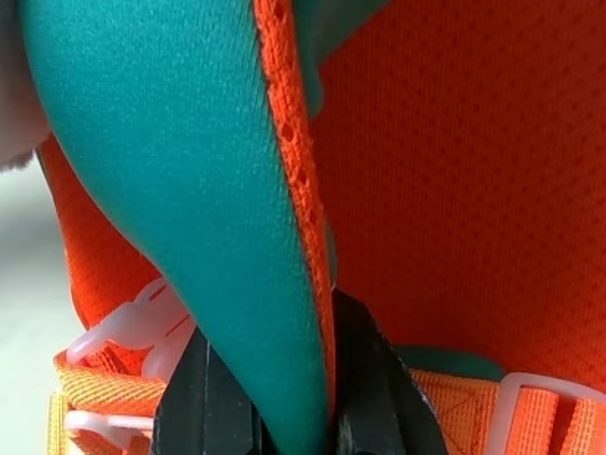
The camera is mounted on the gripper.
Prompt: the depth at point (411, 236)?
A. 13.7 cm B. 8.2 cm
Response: A

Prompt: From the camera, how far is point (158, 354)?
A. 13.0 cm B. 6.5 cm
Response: A

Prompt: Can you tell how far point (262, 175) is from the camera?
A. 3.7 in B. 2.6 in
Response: B

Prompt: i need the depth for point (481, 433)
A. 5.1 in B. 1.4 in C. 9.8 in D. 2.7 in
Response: A

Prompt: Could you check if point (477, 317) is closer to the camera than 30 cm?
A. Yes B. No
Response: A

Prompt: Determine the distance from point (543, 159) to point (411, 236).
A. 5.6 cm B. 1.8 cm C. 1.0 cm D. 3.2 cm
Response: D

